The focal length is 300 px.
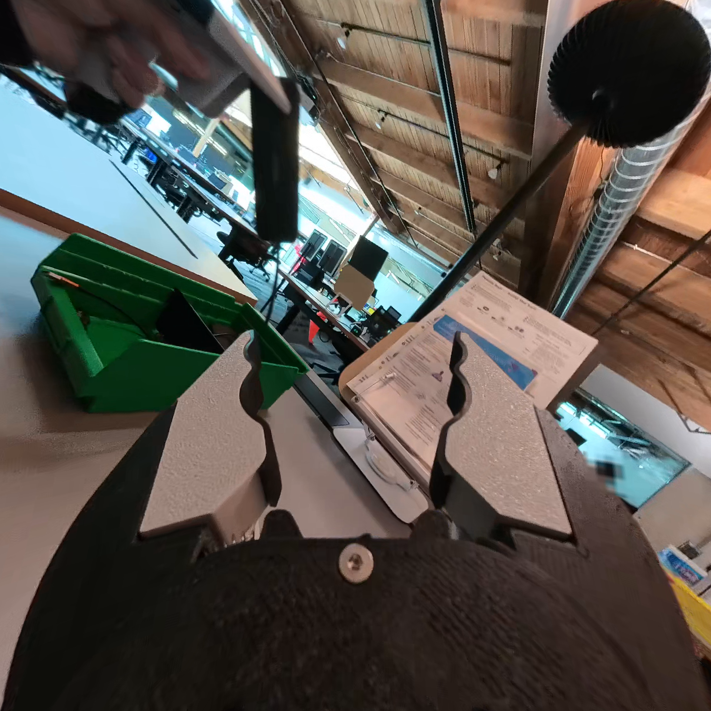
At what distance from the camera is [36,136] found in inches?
34.31

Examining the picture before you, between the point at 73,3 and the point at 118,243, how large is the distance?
56.4cm

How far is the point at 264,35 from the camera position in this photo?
4228 millimetres

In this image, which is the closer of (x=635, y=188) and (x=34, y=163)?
(x=34, y=163)

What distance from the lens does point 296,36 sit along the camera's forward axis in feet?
14.571

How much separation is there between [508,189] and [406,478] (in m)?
4.978

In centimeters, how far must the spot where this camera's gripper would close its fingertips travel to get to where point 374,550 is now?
11.2

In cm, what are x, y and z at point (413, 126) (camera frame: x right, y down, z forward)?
(89.8, -355.5, 462.2)

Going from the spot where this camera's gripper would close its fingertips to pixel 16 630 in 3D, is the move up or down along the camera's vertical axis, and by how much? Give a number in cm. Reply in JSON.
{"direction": "down", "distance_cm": 16.5}

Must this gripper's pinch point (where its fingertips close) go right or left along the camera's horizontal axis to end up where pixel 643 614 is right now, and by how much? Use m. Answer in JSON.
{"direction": "right", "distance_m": 0.046}

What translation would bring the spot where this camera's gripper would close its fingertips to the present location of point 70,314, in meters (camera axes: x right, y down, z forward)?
(-0.299, -0.029, 0.161)

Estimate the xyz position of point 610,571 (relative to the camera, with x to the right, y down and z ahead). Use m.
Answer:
(0.045, 0.038, 0.052)

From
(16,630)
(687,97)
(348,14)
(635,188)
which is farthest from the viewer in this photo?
(348,14)

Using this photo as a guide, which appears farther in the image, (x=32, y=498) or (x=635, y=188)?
(x=635, y=188)

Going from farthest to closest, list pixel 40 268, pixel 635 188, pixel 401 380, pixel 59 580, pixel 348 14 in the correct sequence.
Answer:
pixel 348 14 → pixel 635 188 → pixel 401 380 → pixel 40 268 → pixel 59 580

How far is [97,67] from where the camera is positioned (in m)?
0.211

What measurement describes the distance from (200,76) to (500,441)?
0.298 metres

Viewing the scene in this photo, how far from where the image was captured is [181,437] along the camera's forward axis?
3.01 inches

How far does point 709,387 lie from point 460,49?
6062 mm

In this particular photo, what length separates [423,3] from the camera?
231.5cm

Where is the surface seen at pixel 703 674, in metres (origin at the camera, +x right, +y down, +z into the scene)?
(1.376, 1.262, 1.179)

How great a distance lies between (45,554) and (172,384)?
17.0cm

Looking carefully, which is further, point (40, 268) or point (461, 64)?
point (461, 64)

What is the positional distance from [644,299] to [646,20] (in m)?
4.902

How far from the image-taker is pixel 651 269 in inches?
136.90

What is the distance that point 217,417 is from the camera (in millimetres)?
82

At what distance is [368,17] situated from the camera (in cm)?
343.6
